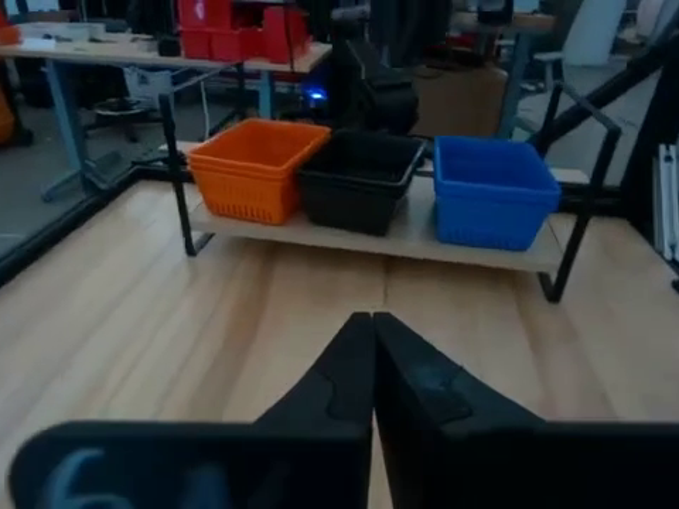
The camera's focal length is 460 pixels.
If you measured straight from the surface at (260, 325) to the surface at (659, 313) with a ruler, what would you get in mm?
404mm
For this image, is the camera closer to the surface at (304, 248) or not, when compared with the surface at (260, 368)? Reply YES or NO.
NO
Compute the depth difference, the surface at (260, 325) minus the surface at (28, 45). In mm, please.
-1779mm
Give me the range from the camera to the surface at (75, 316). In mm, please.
428mm
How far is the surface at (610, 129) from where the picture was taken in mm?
385mm
